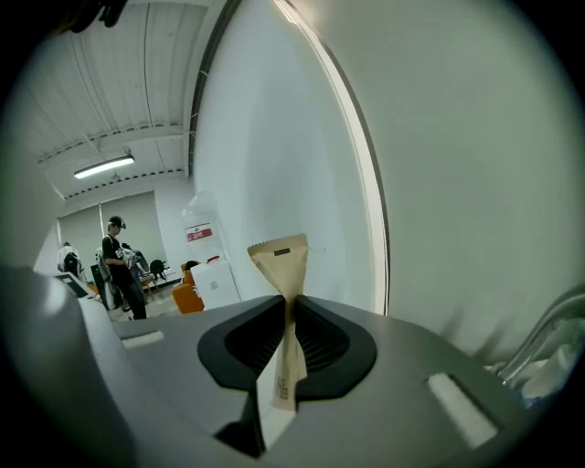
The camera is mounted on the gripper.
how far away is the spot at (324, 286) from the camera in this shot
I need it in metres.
0.265 metres
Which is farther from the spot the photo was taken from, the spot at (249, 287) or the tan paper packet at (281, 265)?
the spot at (249, 287)
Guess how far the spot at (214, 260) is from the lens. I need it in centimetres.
98.4 centimetres
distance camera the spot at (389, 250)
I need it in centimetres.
28.5 centimetres
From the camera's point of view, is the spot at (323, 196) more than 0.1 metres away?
yep
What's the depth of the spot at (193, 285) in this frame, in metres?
1.389 metres
